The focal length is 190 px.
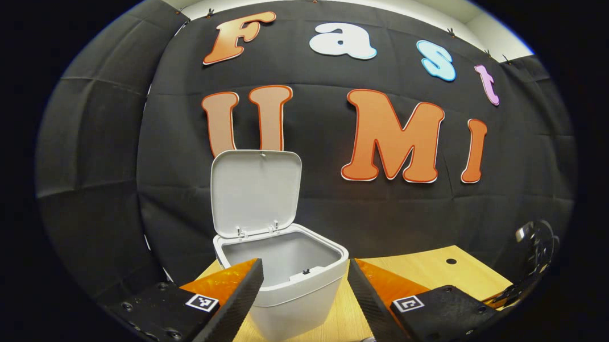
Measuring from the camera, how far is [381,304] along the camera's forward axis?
2.54 inches

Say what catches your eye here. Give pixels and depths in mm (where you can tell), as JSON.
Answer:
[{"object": "black cloth wall", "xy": [101, 194]}, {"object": "white hinged lid", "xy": [256, 191], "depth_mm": 366}, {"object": "small white plastic desktop bin", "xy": [288, 301], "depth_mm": 205}]

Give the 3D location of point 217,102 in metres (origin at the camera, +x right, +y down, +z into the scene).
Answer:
(-0.292, -0.263, 0.523)

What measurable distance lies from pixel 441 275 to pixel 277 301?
659 mm

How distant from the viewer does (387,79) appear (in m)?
0.501

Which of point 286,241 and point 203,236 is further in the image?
point 203,236

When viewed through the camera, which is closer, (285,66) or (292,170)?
(292,170)

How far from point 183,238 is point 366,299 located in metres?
0.794

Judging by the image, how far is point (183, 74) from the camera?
517mm

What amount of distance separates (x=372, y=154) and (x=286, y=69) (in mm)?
422

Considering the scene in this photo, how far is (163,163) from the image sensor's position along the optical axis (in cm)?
53.3

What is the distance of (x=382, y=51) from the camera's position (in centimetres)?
48.9

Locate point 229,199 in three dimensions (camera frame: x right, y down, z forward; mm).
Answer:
(-147, 63, 331)

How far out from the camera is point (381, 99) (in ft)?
1.620

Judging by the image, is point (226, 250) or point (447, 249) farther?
point (447, 249)

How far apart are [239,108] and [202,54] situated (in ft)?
1.284

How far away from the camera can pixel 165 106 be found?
0.509m

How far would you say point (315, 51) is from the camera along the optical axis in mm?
503
